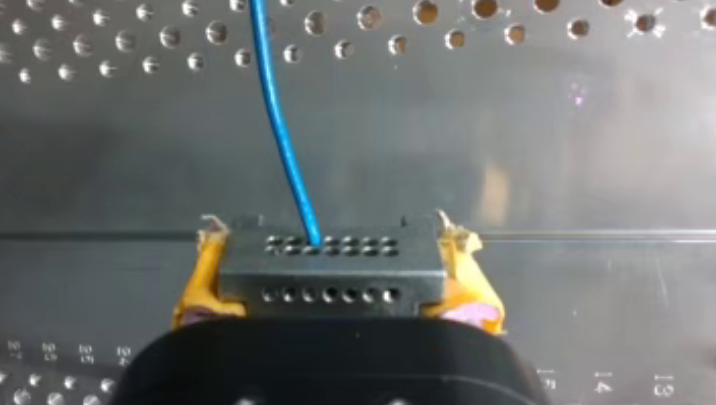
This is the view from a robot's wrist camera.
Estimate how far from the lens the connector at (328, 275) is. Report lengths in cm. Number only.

11.3

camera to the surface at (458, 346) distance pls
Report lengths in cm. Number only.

8.2

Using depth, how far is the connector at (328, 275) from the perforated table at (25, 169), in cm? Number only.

21.0

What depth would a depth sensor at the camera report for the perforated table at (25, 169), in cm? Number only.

26.5

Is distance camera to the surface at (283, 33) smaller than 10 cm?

no

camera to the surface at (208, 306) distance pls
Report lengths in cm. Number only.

11.4

